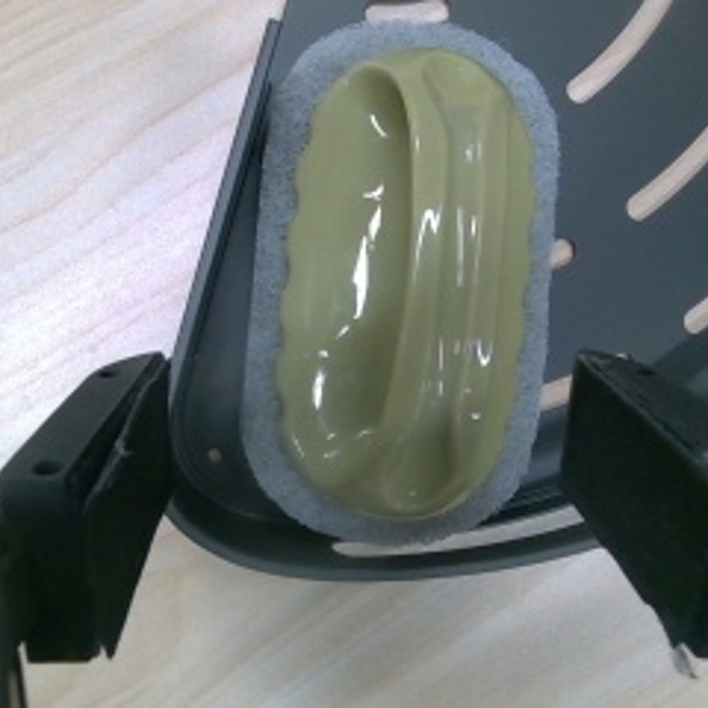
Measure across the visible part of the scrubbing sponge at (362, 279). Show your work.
Actual size ≈ 7.6 cm
Opposite edges: (254, 271), (548, 295)
Size in the image = √((548 − 254)² + (295 − 271)²) = 295 px
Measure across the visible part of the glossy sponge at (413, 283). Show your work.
Actual size ≈ 7.6 cm
Opposite edges: (257, 271), (548, 295)
Size in the image = √((548 − 257)² + (295 − 271)²) = 292 px
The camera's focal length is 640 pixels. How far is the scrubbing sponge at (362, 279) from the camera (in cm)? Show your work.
Distance = focal length × actual size / size in the image = 640 × 7.6 / 295 = 16.5 cm
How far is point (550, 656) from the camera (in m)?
0.20
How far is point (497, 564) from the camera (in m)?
0.16
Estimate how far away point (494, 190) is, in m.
0.14
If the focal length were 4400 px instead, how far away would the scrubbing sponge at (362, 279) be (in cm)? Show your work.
Distance = focal length × actual size / size in the image = 4400 × 7.6 / 295 = 113.4 cm
